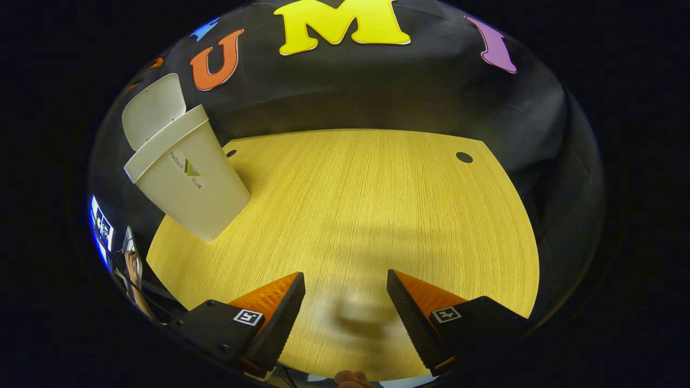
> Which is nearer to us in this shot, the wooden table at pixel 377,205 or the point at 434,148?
wooden table at pixel 377,205
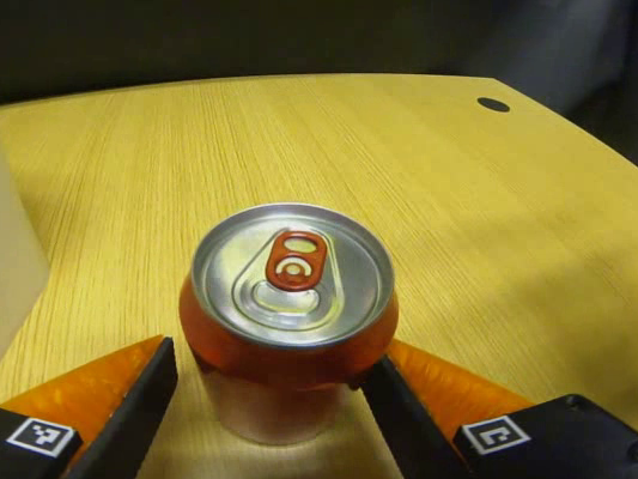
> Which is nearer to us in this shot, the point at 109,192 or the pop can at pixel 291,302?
pop can at pixel 291,302
